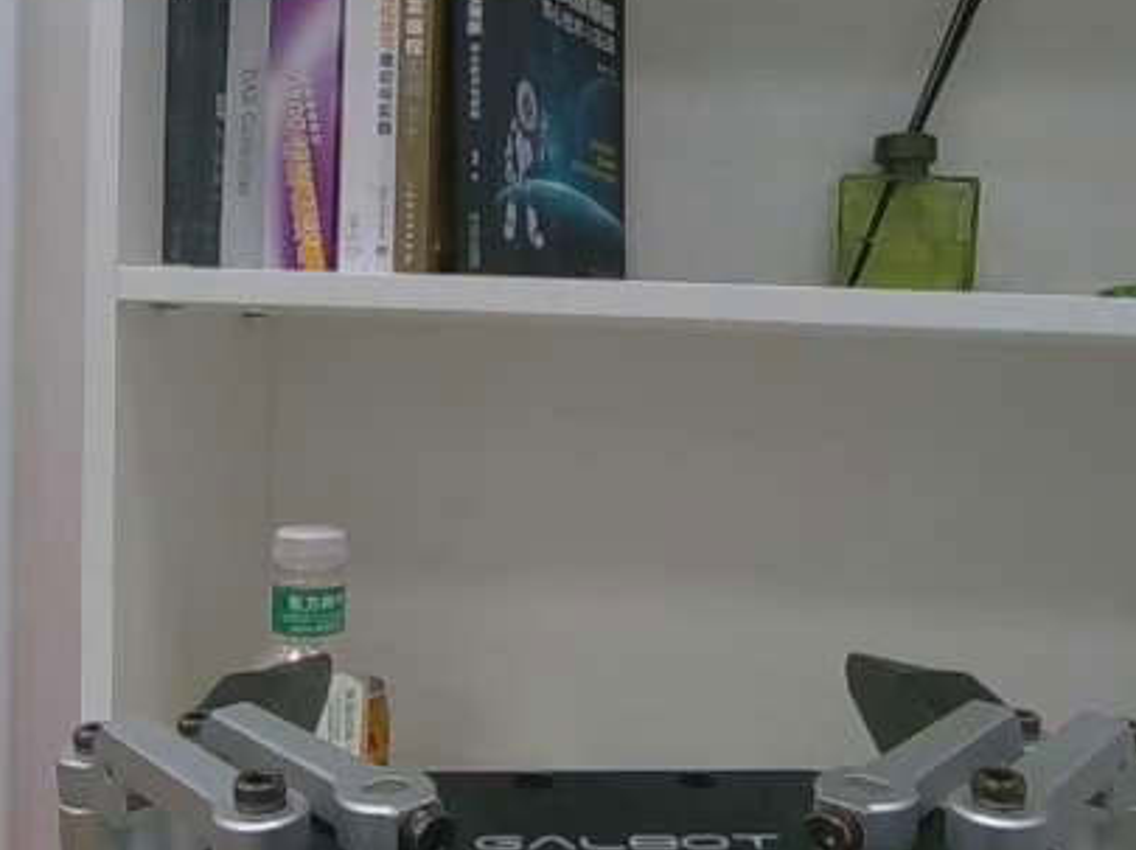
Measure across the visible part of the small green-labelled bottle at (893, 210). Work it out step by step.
Actual size: about 9.0 cm
Endpoints: (836, 208), (976, 213)
Size in the image = sqrt((976 - 836)^2 + (213 - 208)^2) = 140 px
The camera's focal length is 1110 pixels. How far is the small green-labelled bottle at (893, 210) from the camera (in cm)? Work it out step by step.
Distance = focal length * actual size / size in the image = 1110 * 9.0 / 140 = 71.4 cm
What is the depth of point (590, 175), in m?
0.725
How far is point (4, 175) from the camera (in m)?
0.843
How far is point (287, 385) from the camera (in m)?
0.823
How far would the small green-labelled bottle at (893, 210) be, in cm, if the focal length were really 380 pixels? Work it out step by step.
Distance = focal length * actual size / size in the image = 380 * 9.0 / 140 = 24.4 cm
